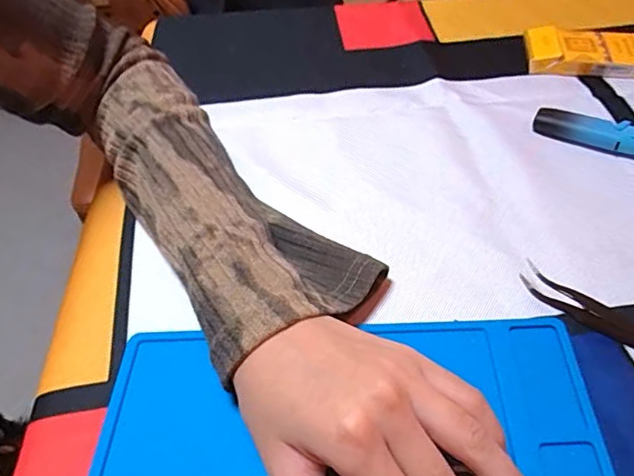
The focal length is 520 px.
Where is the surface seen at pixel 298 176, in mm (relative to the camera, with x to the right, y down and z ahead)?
(-10, -40, 365)

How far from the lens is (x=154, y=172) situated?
0.987 feet

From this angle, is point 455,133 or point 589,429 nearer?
point 589,429

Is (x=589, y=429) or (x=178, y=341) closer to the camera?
(x=589, y=429)

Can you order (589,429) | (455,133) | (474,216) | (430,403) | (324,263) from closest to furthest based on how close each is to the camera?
(430,403)
(589,429)
(324,263)
(474,216)
(455,133)

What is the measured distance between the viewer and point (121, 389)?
258mm

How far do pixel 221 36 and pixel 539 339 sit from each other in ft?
1.321

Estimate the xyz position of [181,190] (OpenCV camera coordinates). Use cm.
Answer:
(-7.0, -2.3, 28.6)

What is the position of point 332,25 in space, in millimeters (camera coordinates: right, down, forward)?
(19, -202, 527)

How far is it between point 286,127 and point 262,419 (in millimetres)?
253

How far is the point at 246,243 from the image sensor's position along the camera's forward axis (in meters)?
0.260

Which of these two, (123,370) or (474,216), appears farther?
(474,216)

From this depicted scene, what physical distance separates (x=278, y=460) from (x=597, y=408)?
0.151 meters

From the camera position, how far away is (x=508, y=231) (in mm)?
313

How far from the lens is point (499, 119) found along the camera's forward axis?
398mm

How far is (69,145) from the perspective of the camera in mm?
1748

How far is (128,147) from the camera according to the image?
321mm

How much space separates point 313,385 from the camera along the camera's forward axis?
7.64 inches

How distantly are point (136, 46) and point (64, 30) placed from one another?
4.8cm

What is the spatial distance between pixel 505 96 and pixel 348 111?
0.127 m

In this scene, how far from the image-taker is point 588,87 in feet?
1.389

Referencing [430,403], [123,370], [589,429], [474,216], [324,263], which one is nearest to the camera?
[430,403]

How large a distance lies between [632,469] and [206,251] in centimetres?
22.0
